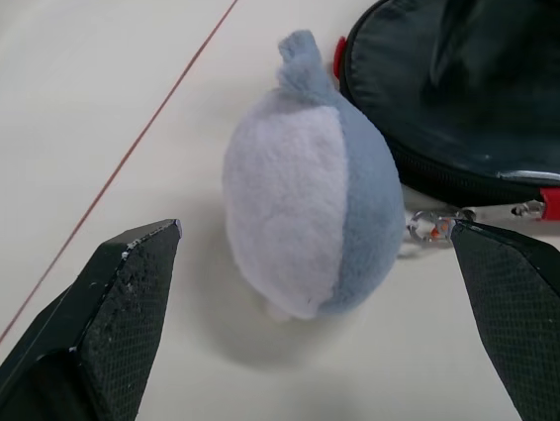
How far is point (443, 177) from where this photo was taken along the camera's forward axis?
177 mm

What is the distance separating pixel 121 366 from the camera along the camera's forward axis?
6.6cm

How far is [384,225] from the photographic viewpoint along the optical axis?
0.12m

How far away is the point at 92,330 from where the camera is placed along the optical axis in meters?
0.06

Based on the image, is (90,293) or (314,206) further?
(314,206)

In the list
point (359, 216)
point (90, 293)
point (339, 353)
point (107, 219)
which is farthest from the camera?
point (107, 219)

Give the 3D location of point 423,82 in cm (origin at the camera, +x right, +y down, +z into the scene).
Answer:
(7.9, -7.1, 21.4)

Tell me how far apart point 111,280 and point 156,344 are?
23 mm

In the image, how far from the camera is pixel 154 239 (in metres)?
0.08

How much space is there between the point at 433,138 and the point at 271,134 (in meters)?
0.11

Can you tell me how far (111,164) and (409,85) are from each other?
0.586 ft

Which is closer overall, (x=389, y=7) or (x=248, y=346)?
(x=248, y=346)

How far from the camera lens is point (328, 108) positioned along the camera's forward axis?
12.0 centimetres

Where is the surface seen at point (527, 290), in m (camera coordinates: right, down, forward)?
(0.045, 0.015, 0.071)

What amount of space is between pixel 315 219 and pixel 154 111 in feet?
0.58

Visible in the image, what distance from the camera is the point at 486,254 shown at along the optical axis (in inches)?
3.35

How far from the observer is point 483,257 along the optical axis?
0.282 feet

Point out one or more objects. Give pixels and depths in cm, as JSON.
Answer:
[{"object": "grey-white plush charm", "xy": [310, 228], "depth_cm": 11.6}]
